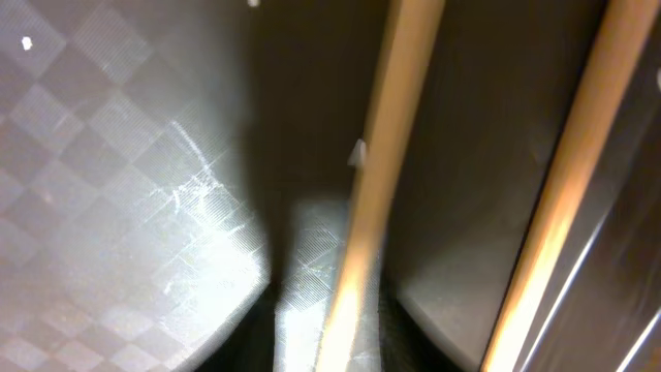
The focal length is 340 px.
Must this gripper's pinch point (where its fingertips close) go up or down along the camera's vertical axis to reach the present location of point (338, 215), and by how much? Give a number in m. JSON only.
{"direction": "up", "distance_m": 0.027}

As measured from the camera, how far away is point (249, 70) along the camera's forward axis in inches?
2.85

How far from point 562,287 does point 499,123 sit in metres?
0.052

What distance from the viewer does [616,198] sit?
0.080 meters

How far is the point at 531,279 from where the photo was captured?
0.088 metres

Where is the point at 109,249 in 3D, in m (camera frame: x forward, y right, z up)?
(0.093, -0.061, -0.018)

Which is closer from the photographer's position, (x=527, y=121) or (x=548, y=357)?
(x=527, y=121)

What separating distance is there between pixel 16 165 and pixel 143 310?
52 millimetres

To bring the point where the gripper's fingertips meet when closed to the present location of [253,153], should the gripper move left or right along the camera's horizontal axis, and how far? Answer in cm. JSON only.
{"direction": "left", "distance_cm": 1.8}

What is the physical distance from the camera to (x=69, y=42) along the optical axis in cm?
7.0

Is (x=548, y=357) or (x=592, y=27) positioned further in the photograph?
(x=548, y=357)

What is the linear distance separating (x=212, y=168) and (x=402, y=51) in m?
0.052

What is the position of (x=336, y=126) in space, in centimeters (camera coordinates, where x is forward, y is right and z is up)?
(7.7, 0.2, 1.3)

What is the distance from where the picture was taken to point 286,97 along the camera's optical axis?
75mm

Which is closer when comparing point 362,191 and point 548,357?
point 362,191

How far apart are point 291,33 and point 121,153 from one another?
0.164 feet

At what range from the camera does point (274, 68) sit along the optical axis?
0.237ft

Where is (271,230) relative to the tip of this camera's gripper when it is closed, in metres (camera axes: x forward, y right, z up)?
(-0.005, -0.015, 0.022)

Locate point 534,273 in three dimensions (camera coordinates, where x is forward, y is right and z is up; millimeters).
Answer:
(87, 54, -23)

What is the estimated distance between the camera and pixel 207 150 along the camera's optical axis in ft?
0.263

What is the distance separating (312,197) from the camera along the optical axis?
85 mm

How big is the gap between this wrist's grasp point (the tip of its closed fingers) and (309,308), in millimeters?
9

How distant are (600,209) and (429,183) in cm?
4.2

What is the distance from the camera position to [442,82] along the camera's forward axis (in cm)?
7.3
